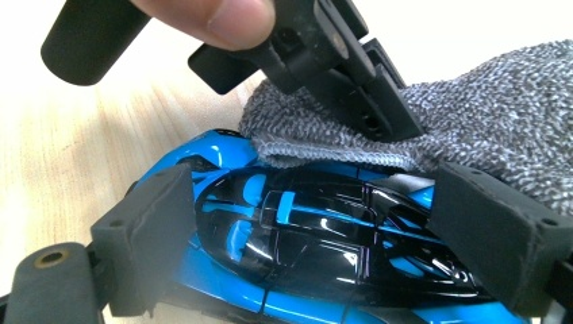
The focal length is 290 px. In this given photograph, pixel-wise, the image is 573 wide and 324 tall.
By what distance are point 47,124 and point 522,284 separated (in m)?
0.198

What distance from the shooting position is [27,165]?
13.7cm

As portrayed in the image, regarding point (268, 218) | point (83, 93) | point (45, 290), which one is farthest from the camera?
point (83, 93)

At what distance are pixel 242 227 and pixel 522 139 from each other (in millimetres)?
106

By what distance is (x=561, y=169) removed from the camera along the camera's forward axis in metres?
0.100

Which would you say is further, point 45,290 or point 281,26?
point 281,26

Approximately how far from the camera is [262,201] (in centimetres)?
10.2

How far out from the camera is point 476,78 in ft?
0.379

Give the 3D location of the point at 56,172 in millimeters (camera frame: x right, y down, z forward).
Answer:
(-107, 5, 136)

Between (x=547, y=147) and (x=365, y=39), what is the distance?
13.5 centimetres

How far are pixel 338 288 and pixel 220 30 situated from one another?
7.7 cm

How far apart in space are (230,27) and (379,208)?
0.071 m

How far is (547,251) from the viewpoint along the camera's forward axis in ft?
0.183

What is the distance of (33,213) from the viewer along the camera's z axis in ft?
0.407

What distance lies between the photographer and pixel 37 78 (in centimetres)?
16.8

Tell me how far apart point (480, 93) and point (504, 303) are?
82mm

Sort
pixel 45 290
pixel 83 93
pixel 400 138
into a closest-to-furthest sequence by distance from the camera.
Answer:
pixel 45 290
pixel 400 138
pixel 83 93

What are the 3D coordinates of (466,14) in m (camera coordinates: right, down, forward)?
(0.144, -0.117, 0.232)

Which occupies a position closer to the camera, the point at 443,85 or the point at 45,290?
the point at 45,290

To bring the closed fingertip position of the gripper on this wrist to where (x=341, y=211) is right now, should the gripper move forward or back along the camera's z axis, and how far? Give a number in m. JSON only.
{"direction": "back", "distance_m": 0.018}

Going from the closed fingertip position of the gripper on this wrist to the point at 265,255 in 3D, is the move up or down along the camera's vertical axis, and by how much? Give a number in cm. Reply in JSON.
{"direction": "down", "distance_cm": 2.3}

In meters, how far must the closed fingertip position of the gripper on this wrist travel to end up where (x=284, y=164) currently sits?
0.011

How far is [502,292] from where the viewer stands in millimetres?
62

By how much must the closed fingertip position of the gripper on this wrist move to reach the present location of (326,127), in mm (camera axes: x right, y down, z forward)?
(7, -20, 1)

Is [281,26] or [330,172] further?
[330,172]

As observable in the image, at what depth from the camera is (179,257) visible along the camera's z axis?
0.251 ft

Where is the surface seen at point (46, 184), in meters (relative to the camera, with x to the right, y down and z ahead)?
(-0.108, 0.010, 0.132)
